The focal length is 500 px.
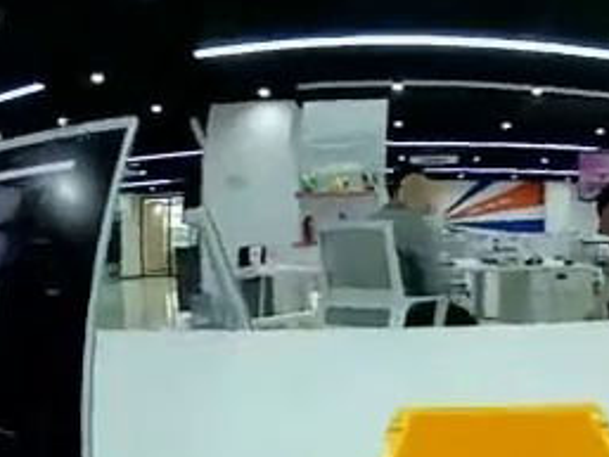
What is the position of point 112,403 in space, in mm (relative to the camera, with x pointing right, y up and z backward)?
(-241, -189, -537)

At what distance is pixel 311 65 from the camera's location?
441.6cm

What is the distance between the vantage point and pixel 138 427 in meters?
0.464

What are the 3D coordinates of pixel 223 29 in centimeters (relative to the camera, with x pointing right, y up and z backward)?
(-74.3, 152.6, -374.1)

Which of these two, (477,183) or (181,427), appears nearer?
(181,427)

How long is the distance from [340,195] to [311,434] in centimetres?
354.7

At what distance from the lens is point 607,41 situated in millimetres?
3346

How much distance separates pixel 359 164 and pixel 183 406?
356.2 cm

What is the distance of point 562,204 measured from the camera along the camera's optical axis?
4.071 m

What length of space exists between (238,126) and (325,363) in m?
4.626

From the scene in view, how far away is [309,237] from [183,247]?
4.632 ft

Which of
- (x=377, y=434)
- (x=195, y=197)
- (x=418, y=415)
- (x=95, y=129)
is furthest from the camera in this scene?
(x=195, y=197)

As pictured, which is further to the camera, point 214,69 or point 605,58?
point 214,69

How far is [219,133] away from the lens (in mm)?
5113

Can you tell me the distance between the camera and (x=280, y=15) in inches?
138.31

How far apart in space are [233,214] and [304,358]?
4289 millimetres

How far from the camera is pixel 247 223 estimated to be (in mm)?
4897

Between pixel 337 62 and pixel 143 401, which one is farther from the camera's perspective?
pixel 337 62

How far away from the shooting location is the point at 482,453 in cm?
23.2

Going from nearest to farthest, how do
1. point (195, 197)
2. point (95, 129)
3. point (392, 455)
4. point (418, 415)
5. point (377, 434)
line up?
point (392, 455) < point (418, 415) < point (95, 129) < point (377, 434) < point (195, 197)

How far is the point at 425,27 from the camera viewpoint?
3.587m

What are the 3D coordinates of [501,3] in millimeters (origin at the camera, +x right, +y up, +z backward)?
(1259, 1629, -3107)

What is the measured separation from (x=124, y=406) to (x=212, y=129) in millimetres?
4824
